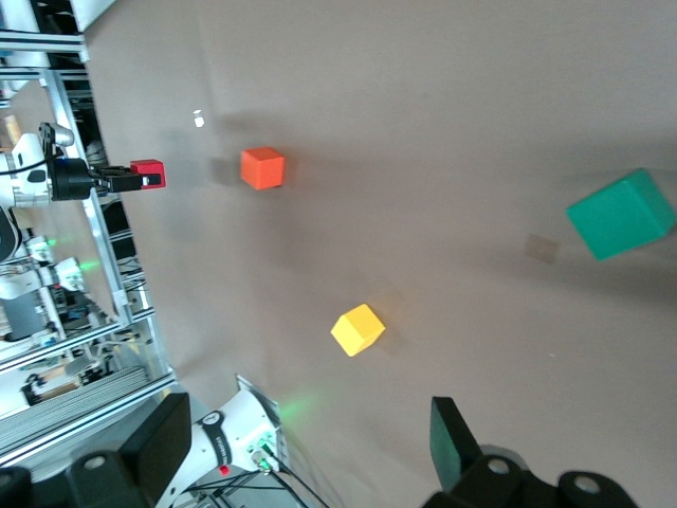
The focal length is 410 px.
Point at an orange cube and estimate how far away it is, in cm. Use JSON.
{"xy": [261, 164], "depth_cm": 63.5}
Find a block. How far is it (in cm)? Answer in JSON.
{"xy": [628, 214], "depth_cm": 29.6}
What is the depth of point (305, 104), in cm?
58.5
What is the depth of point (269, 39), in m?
0.600
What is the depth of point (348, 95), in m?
0.522
